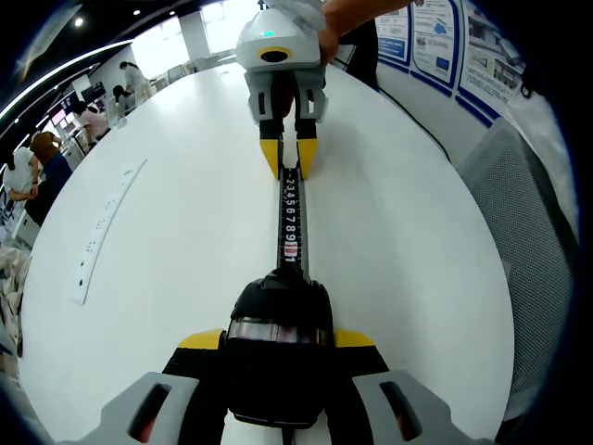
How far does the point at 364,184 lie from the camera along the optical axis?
21.4 cm

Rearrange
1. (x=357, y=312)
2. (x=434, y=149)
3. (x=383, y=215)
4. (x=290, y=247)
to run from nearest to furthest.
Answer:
(x=357, y=312), (x=290, y=247), (x=383, y=215), (x=434, y=149)

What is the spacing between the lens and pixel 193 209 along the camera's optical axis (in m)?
0.211

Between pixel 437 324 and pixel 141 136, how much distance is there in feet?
2.297

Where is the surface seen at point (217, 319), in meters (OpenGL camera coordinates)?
(-0.055, -0.069, -0.146)

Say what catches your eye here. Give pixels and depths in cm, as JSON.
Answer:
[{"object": "blade", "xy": [290, 218], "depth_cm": 18.5}]

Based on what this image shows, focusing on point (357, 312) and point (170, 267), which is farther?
point (170, 267)

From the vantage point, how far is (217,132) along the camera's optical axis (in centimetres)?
31.5

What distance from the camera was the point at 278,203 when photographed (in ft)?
0.676

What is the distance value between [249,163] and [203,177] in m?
0.065

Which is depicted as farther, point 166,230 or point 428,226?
point 166,230

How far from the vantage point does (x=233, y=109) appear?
1.239ft

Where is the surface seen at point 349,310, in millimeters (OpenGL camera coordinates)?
(52, -59, -143)

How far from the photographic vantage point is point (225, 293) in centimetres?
15.7

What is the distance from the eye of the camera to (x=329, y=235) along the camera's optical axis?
18.1 centimetres

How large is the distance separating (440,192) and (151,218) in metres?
0.389

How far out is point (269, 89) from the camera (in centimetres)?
17.1

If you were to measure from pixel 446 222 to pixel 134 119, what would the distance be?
1054 mm
